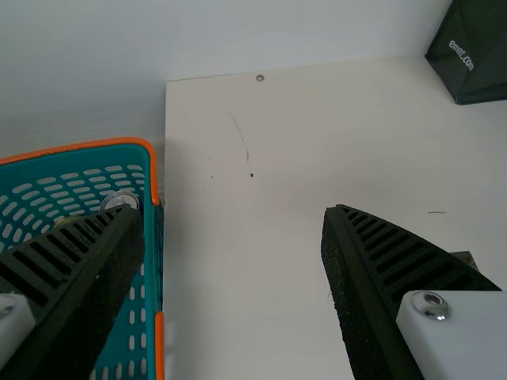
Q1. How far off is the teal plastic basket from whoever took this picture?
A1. 469 mm.

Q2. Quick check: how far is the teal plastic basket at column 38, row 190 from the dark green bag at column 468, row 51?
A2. 702 mm.

